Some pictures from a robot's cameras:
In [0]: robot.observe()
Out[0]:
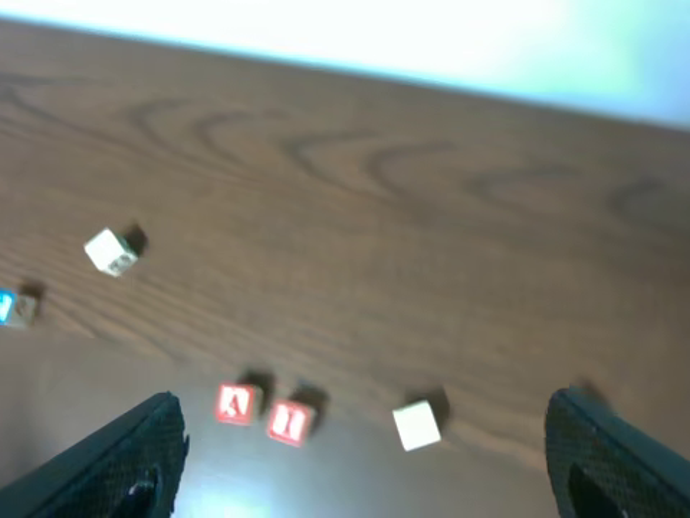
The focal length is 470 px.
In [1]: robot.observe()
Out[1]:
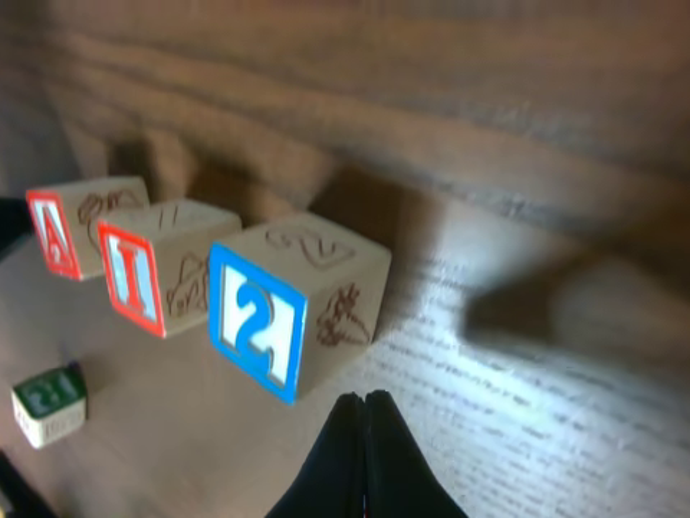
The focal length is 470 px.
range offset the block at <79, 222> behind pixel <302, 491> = 4in
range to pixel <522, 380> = 4in
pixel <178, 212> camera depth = 6in
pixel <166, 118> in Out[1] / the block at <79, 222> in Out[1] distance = 2in
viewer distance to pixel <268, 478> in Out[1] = 7in
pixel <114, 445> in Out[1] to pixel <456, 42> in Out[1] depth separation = 8in
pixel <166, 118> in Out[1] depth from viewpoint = 6in
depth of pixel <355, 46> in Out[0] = 20in
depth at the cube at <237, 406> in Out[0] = 16in
